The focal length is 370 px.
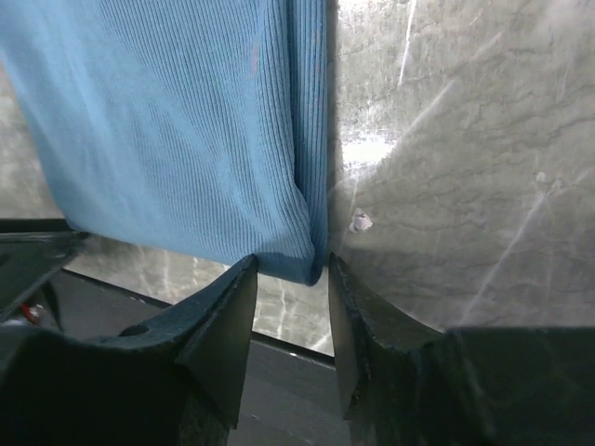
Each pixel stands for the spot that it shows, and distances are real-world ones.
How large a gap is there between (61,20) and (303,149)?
0.14 meters

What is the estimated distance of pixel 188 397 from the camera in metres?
0.07

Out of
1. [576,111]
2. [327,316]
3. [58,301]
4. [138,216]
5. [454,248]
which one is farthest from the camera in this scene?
[58,301]

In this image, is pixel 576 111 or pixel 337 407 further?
pixel 337 407

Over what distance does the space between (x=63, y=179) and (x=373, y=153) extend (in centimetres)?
19.7

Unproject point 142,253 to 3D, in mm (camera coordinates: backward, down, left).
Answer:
(-234, 21, 104)

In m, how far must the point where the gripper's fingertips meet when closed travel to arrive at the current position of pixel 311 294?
0.02

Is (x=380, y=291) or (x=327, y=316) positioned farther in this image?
(x=327, y=316)

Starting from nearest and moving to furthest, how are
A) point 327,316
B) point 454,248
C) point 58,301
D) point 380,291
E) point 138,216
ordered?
point 454,248
point 380,291
point 327,316
point 138,216
point 58,301

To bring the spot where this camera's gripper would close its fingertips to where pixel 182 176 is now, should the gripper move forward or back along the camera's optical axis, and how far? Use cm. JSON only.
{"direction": "forward", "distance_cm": 2.1}

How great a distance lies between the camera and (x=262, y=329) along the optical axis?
0.642 ft

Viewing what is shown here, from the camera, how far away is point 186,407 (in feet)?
0.21

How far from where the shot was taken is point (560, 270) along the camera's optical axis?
106mm

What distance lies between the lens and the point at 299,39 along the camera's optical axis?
11.5cm

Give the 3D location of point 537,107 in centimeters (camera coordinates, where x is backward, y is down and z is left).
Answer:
(-9.3, -2.9, -6.0)

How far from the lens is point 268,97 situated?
123mm

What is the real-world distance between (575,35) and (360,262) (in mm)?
93

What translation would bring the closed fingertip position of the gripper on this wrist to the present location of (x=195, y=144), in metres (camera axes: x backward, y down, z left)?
(-0.010, -0.052, 0.043)

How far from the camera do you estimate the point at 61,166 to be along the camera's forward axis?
217 mm

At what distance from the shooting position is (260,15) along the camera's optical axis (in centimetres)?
11.7

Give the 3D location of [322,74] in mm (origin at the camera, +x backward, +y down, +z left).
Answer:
(-117, -47, -5)

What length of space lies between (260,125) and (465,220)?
7.5 centimetres

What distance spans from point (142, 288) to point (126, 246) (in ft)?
0.11

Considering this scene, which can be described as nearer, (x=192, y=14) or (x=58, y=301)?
(x=192, y=14)

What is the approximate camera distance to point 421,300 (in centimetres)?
13.5

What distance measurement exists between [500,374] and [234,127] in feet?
0.43

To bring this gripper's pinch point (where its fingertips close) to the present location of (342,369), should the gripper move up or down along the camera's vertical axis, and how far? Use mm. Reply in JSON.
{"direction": "down", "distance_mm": 20}
